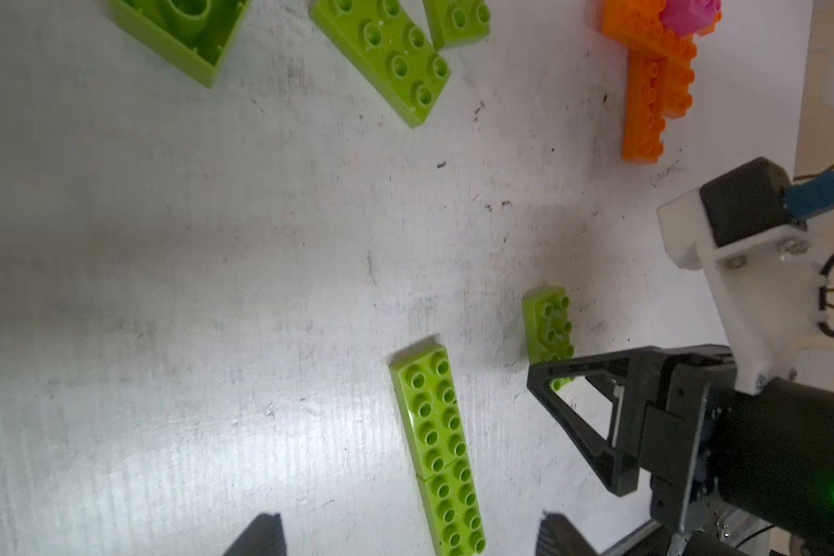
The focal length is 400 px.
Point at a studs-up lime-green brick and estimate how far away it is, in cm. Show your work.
Position in the image: (360, 15)
Edges: (355, 66), (409, 17)
Size in the image = √((409 − 355)² + (66 − 17)²) = 73 px
True size ≈ 3.3 cm
Distance = focal length × true size ÷ size in the image = 400 × 3.3 ÷ 73 = 18.1 cm
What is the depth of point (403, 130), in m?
0.20
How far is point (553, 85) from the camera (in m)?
0.25
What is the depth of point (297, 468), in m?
0.19
